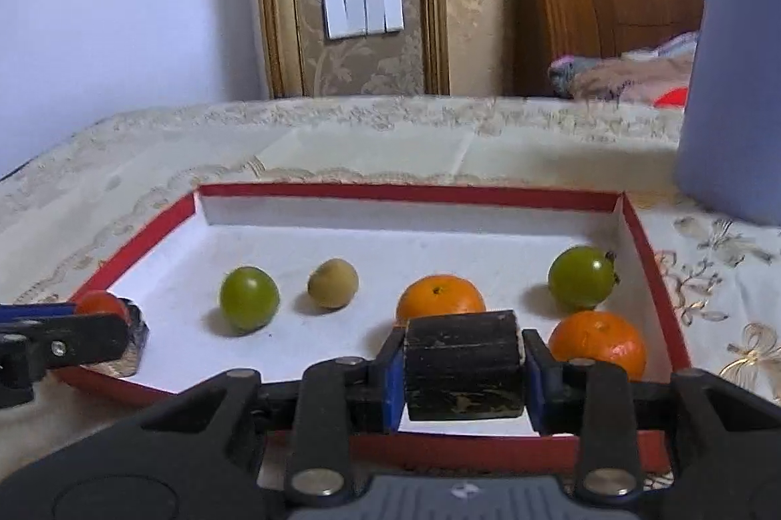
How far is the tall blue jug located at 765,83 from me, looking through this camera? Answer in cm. 31.2
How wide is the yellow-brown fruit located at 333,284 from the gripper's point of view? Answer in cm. 3.2
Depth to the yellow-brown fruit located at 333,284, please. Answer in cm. 26.2
